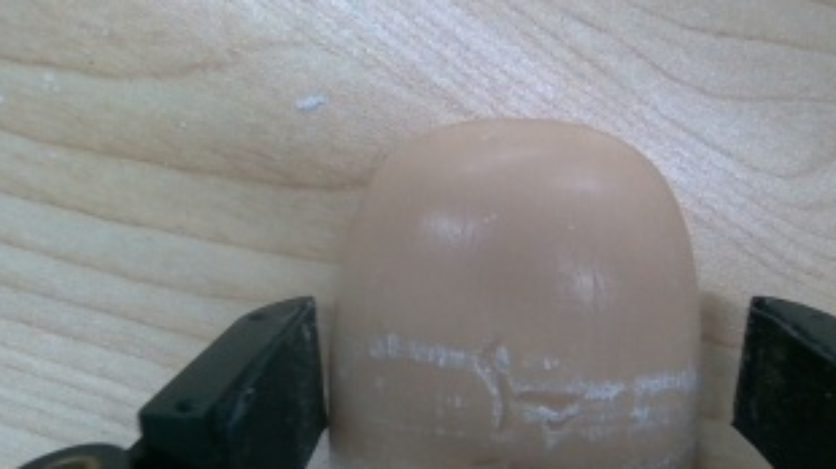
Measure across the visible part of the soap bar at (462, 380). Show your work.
Actual size ~ 4.9 cm
Opposite edges: (330, 380), (697, 380)
Apparent size = 697 - 330 = 367 px
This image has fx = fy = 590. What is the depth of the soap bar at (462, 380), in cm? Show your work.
Distance from the camera = focal length * actual size / apparent size = 590 * 4.9 / 367 = 7.9 cm
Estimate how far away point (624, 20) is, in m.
0.096
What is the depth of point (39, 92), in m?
0.099
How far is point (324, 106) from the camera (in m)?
0.099
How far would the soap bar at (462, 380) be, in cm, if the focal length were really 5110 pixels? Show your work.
Distance from the camera = focal length * actual size / apparent size = 5110 * 4.9 / 367 = 68.2 cm
